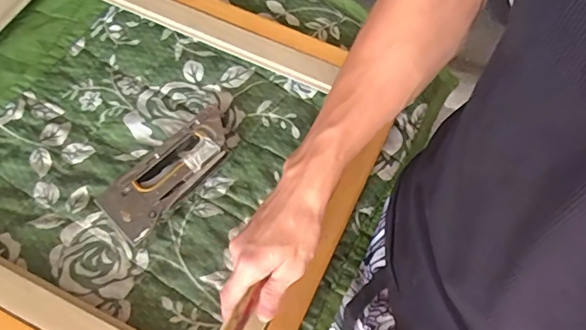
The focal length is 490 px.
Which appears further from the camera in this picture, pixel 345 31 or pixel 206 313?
pixel 345 31

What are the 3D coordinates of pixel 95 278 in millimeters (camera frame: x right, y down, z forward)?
(-211, 121, 518)

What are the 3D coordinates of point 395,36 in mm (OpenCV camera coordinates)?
(82, -103, 392)

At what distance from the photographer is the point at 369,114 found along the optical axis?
1.339 feet

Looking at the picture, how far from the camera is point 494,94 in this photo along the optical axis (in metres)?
0.253

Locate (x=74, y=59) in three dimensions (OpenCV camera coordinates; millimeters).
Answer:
(-292, -141, 650)

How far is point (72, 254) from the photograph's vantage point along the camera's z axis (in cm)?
53.0

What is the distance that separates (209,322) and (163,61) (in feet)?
1.138

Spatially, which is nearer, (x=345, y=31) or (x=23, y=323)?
(x=23, y=323)

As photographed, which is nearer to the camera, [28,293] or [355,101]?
[355,101]

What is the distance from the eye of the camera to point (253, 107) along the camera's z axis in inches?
24.50

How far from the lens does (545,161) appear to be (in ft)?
0.721

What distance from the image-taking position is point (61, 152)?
58.5 cm

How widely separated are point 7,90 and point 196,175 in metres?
0.288

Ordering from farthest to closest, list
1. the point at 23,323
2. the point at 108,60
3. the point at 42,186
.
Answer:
the point at 108,60 > the point at 42,186 > the point at 23,323

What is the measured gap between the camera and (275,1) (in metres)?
0.701

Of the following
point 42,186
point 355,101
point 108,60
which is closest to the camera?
point 355,101

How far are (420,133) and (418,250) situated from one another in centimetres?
26.5

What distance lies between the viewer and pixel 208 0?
68.8cm

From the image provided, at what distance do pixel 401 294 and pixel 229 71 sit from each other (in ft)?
1.220

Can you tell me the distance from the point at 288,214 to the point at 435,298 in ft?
0.435

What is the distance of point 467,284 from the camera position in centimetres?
30.6

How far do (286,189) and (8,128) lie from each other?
394 millimetres
